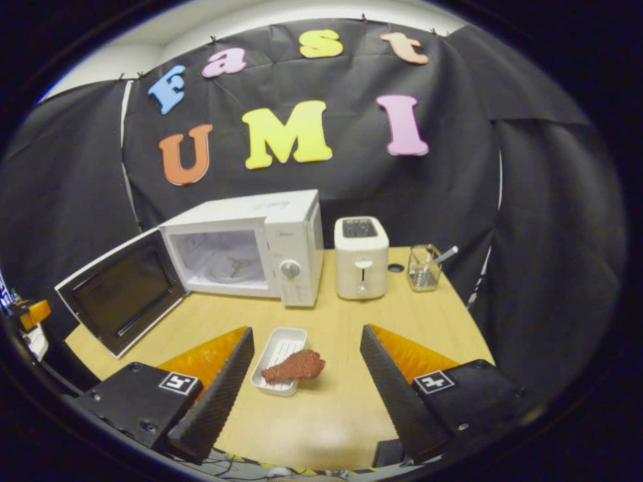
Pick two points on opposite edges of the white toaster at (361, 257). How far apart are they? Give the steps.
True size ≈ 12.1 cm
Opposite edges: (335, 257), (388, 257)
Size in the image = 388 - 335 = 53 px
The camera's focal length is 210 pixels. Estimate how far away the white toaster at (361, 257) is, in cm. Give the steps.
Depth = focal length · true size / size in the image = 210 · 12.1 / 53 = 47.9 cm
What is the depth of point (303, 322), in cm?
44.9
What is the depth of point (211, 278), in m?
0.58
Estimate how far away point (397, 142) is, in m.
0.66
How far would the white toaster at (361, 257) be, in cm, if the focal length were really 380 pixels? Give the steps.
Depth = focal length · true size / size in the image = 380 · 12.1 / 53 = 86.8 cm
